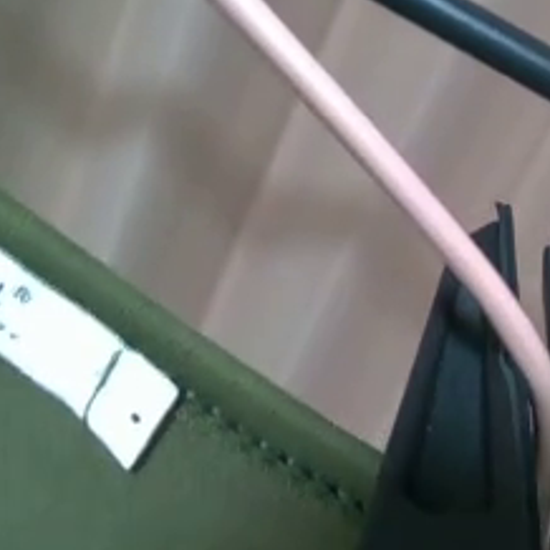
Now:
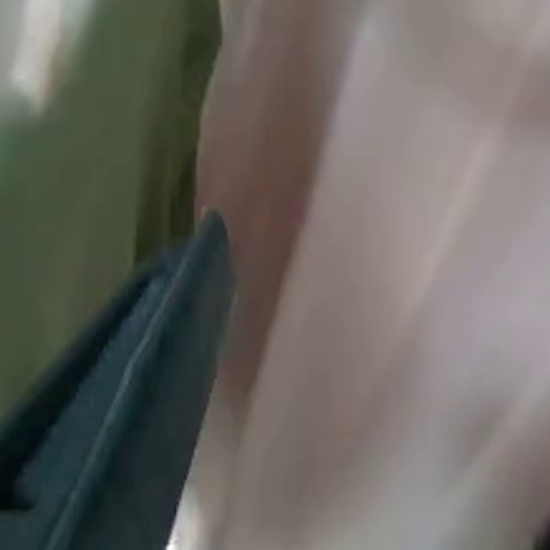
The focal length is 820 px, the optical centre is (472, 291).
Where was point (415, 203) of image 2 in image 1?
[343, 384]
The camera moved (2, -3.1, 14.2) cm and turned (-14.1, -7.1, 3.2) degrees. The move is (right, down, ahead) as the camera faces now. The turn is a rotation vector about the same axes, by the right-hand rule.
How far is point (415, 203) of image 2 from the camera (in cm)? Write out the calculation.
Match in image 1: (343, 384)
Lens distortion: small
Without the rotation = (343, 384) rotated by (14.1, 7.1, -3.2) degrees = (446, 185)
Parallax in x = 446 − 415 = 31 px
Pixels from centre = 446 − 472 = -26 px
Depth = (focal length × move right − pixels from centre × move ahead) / parallax = (820 × 2 − (-26) × 14.2) / 31 = (1640 − (-369.2)) / 31 = 2009.2 / 31 = 64.8 cm
